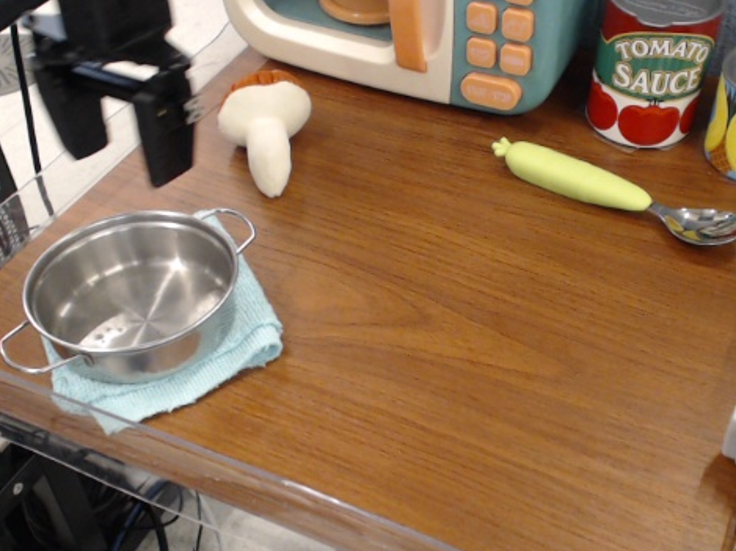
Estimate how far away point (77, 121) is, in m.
0.481
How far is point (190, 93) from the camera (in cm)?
43.9
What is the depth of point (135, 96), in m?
0.437
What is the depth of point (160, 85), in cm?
43.2
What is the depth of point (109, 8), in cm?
42.4
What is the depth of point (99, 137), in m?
0.497
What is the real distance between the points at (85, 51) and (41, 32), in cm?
3.5
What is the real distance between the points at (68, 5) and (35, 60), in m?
0.047
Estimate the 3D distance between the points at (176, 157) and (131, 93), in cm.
3.7
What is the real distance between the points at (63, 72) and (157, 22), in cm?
5.5
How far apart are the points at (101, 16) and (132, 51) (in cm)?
1.9
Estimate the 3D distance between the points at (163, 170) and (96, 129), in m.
0.066
